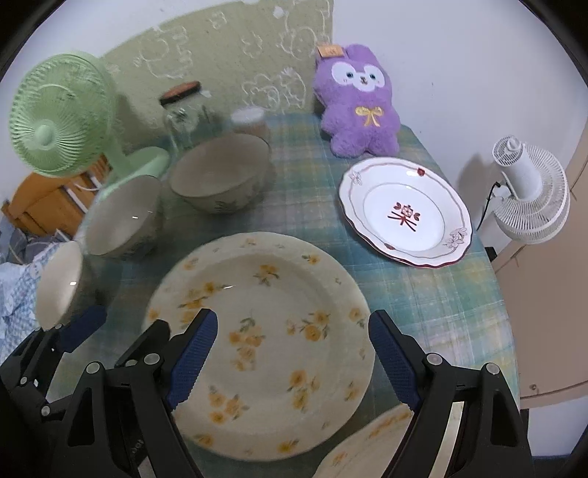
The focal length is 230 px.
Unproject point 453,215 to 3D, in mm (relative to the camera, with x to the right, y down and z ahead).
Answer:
(210, -47, 238)

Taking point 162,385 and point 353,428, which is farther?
point 353,428

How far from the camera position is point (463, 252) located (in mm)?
196

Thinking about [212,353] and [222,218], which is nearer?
[212,353]

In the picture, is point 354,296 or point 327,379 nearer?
point 327,379

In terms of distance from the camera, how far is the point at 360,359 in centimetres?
15.6

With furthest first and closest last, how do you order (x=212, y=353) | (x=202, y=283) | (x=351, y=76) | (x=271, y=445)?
1. (x=351, y=76)
2. (x=202, y=283)
3. (x=212, y=353)
4. (x=271, y=445)

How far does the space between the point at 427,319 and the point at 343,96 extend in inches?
12.68

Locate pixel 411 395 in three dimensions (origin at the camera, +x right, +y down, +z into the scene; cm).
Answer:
(4.2, 5.1, 6.0)

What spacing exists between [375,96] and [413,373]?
361 mm

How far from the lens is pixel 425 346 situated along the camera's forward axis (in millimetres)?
181

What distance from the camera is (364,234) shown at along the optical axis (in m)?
0.216

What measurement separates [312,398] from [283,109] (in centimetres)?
48.2

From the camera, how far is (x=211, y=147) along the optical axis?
27.0cm

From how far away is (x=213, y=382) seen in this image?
17.0cm

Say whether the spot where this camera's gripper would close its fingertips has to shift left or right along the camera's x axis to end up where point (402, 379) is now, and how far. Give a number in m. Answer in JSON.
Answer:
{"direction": "right", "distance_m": 0.041}

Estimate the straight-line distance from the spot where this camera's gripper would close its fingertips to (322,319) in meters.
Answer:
0.069

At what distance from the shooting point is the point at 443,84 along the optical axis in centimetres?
31.0

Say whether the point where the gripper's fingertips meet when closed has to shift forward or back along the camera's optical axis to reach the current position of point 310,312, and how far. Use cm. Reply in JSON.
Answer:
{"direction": "forward", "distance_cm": 6.8}

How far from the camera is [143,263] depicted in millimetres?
253

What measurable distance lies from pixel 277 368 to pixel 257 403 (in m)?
0.038

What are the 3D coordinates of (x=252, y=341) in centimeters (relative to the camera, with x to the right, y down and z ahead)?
(-3.6, 8.1, 19.3)

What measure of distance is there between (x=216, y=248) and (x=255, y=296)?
60mm

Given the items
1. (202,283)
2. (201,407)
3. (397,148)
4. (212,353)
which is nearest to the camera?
(201,407)

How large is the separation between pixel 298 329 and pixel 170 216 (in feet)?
0.783

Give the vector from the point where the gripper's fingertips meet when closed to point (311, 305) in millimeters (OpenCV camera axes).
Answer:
(16, 11, 69)

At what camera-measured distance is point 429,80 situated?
31.2 centimetres
